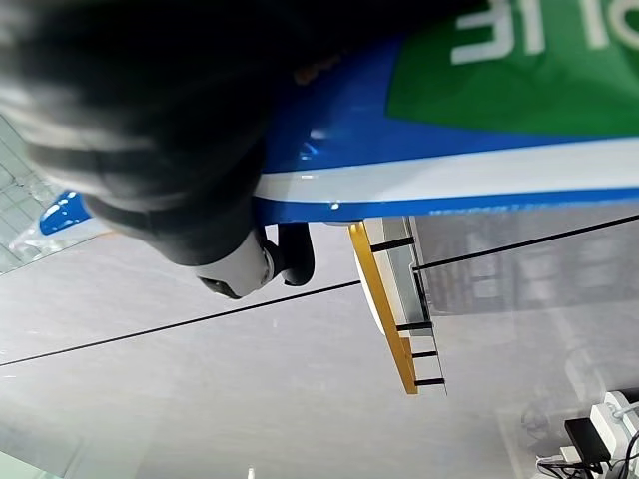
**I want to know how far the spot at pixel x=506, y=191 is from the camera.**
That's 7.1 cm.

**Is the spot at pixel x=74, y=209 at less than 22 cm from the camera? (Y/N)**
Y

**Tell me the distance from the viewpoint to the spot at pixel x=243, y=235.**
The depth is 8.2 cm.

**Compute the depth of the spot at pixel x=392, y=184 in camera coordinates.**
I'd say 7.6 cm.

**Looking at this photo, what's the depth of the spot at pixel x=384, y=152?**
Roughly 7.6 cm from the viewpoint.

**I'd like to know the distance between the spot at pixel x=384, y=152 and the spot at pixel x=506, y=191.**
The distance is about 2.9 cm.

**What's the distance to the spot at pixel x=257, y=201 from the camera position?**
The spot at pixel x=257, y=201 sits about 8.5 cm away.

